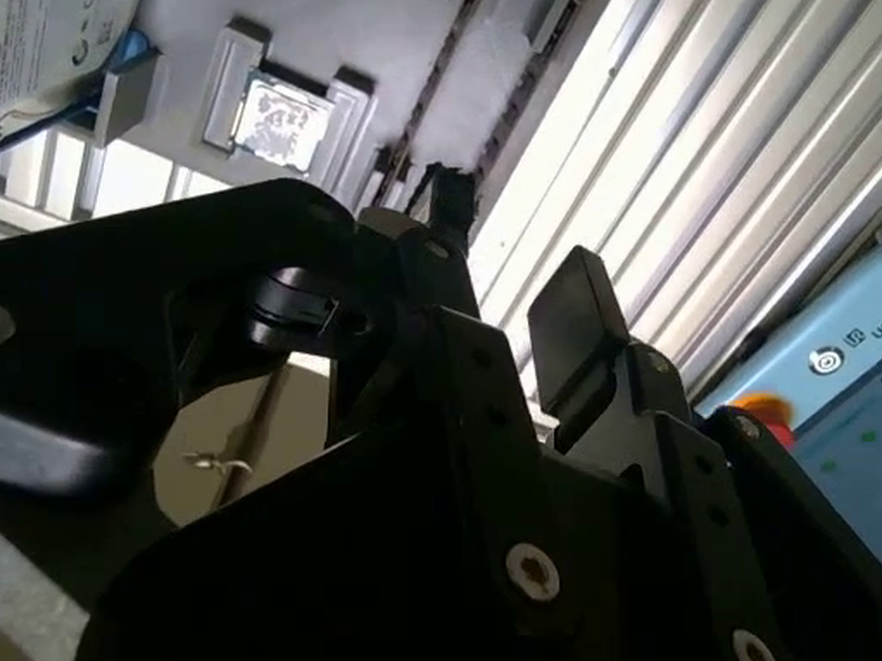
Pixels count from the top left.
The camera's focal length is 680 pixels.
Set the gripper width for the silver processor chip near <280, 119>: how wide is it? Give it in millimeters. The physical width of the silver processor chip near <280, 119> comes out to 36 millimeters.
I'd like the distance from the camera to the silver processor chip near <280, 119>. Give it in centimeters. The camera sees the silver processor chip near <280, 119> at a depth of 29.2 centimeters.
